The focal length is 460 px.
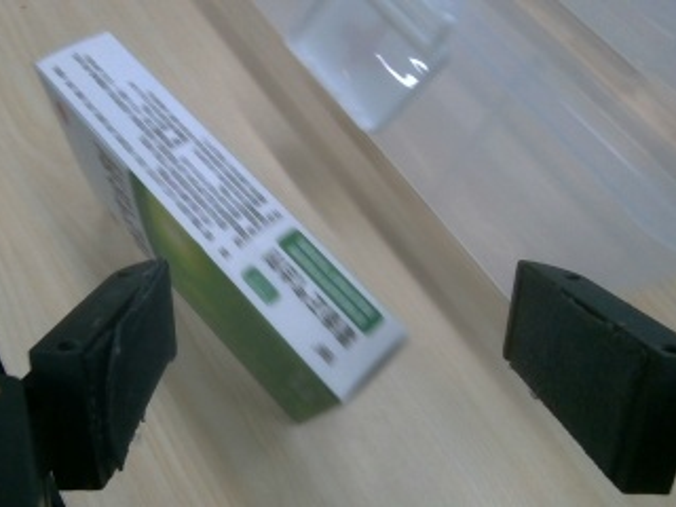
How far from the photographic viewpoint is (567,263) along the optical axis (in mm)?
265

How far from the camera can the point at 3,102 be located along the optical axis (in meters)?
0.229

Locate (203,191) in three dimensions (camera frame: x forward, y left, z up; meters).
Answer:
(0.129, 0.039, 0.018)

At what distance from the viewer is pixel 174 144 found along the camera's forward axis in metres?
0.133

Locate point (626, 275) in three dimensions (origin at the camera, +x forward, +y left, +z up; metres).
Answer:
(0.270, -0.160, -0.012)

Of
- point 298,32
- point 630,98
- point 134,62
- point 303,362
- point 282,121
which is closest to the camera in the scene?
point 303,362

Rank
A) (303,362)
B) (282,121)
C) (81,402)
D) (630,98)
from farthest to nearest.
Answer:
(630,98) > (282,121) > (303,362) > (81,402)

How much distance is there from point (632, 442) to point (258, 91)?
248 mm

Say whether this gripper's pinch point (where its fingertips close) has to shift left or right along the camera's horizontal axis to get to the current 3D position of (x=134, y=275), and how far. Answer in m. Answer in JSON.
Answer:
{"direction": "left", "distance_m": 0.038}

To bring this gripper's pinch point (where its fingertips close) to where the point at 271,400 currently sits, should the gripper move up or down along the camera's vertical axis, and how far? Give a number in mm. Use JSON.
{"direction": "down", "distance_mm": 58}

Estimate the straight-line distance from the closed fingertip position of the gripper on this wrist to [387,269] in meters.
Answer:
0.128

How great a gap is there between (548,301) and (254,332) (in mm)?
83

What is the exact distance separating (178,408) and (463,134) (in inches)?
8.76

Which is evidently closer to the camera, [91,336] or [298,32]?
[91,336]

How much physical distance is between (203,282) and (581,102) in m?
0.293

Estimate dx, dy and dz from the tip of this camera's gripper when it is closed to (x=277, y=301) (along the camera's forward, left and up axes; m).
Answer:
(0.008, 0.015, -0.006)

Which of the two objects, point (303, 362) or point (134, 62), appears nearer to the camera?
point (303, 362)

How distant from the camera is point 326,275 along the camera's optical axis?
126 mm

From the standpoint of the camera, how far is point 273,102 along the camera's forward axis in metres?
0.267

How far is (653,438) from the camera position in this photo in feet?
0.237

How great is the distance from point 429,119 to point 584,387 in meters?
0.230

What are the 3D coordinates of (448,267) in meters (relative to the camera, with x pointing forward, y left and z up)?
(0.247, -0.057, -0.007)

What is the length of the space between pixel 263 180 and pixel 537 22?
9.78 inches

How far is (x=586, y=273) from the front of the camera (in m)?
0.265

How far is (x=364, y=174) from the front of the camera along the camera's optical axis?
260 mm

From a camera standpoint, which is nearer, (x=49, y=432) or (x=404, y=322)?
(x=49, y=432)

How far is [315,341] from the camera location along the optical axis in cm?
11.9
